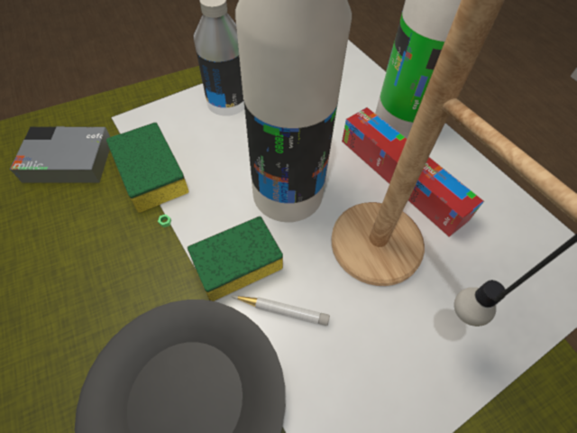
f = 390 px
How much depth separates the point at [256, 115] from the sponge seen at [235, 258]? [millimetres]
The sponge seen at [235, 258] sits 62 mm further back.

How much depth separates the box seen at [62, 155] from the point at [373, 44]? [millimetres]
The point at [373, 44] sits 1194 mm further back.

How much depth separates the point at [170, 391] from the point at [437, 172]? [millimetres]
The point at [437, 172] sits 96 mm further back.

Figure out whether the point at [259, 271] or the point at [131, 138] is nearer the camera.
The closer one is the point at [259, 271].

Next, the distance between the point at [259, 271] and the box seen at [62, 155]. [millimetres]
roughly 290 mm

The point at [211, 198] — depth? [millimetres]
Maybe 487 mm.

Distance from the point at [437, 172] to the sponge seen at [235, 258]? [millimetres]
Roughly 254 mm.

